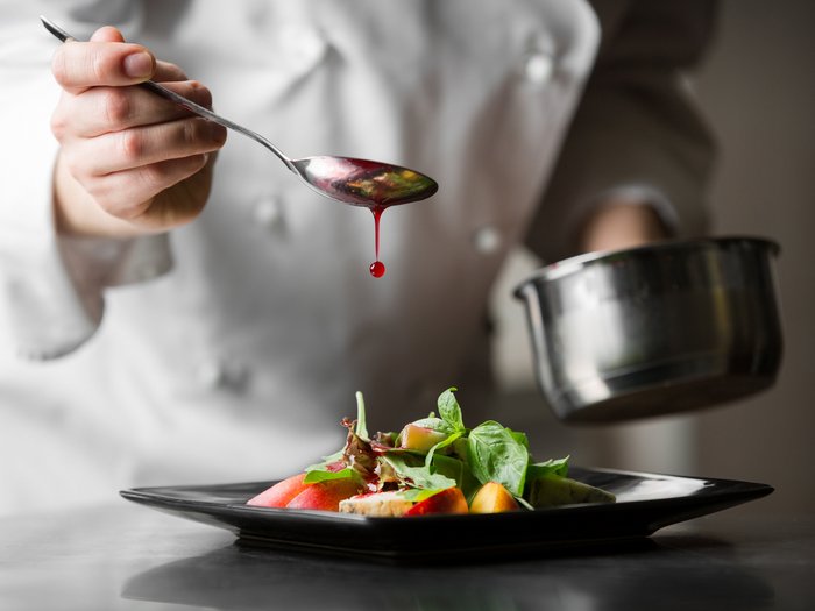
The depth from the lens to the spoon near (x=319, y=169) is 29.3 in.
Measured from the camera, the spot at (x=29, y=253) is 36.9 in away.
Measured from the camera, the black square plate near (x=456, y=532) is 23.1 in away.
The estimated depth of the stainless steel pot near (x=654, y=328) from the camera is 33.8 in.
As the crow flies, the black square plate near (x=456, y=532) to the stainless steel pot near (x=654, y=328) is 12.0 in.
